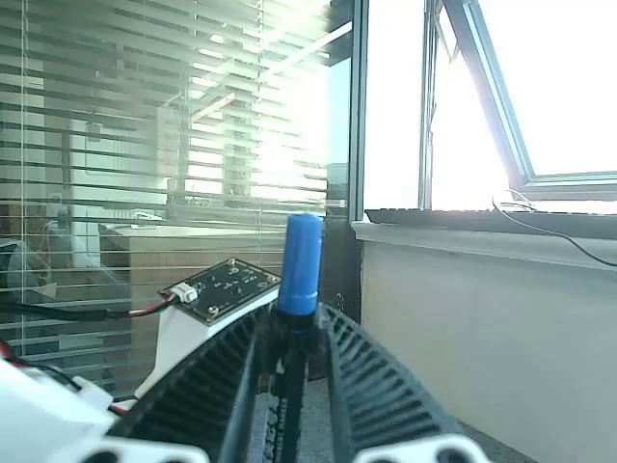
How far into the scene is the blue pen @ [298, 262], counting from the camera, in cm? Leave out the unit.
11.9
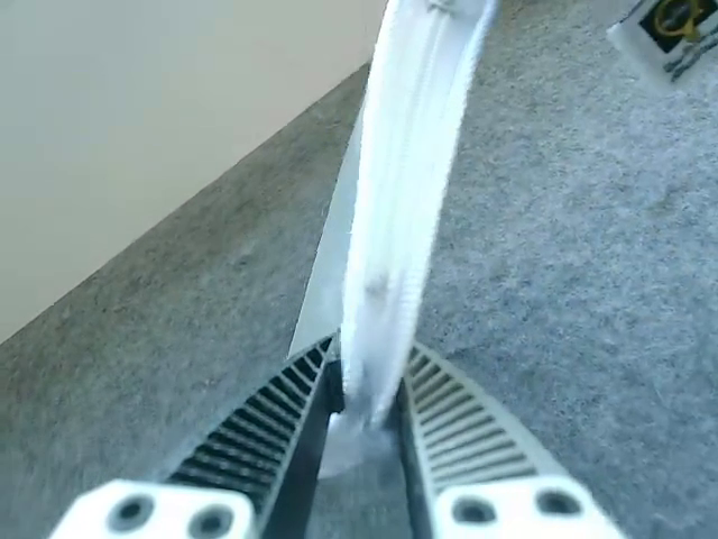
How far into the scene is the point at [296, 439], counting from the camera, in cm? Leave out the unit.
9.2
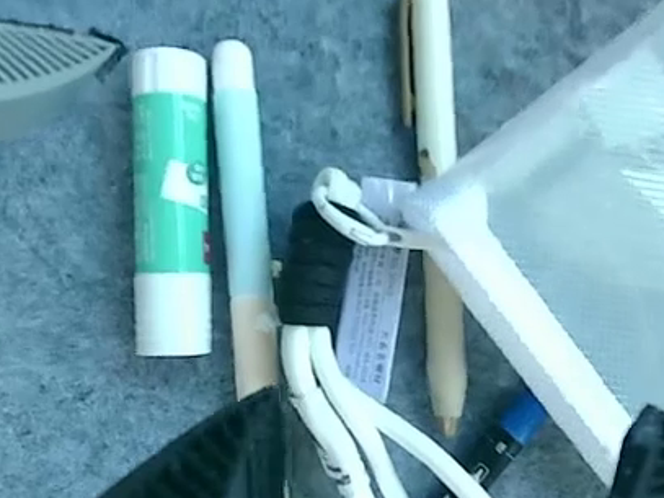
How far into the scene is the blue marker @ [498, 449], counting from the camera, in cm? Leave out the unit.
19.8
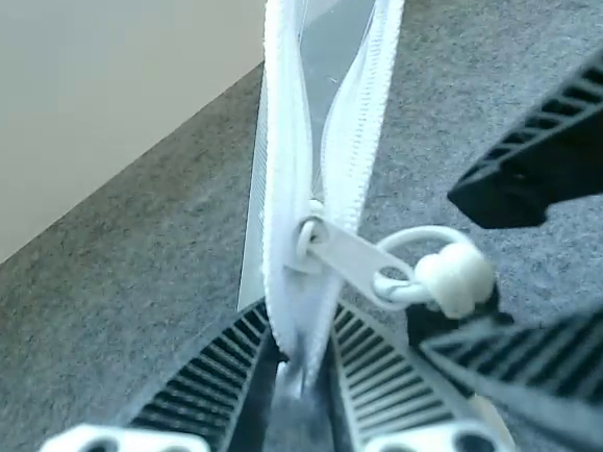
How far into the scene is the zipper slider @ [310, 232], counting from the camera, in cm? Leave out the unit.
9.7
